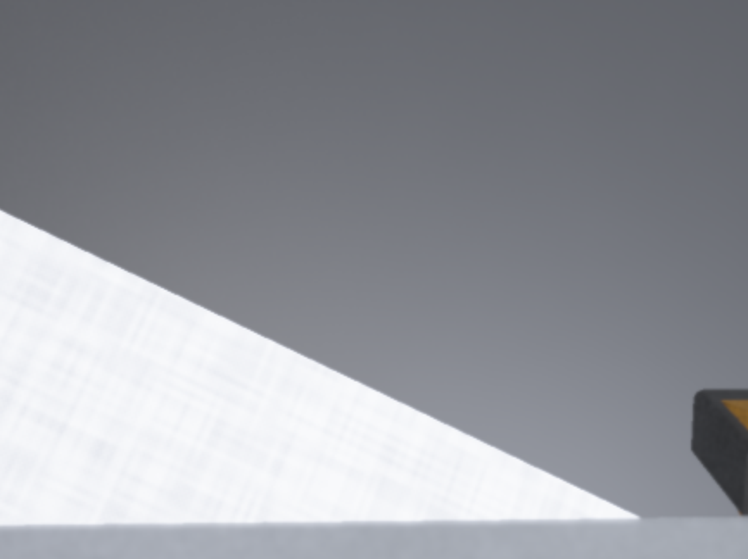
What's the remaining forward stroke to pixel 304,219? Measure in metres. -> ~0.287 metres
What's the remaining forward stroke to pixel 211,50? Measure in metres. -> ~0.302 metres
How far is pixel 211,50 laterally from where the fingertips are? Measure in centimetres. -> 4.3 centimetres left
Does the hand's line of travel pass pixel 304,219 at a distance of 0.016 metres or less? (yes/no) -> no
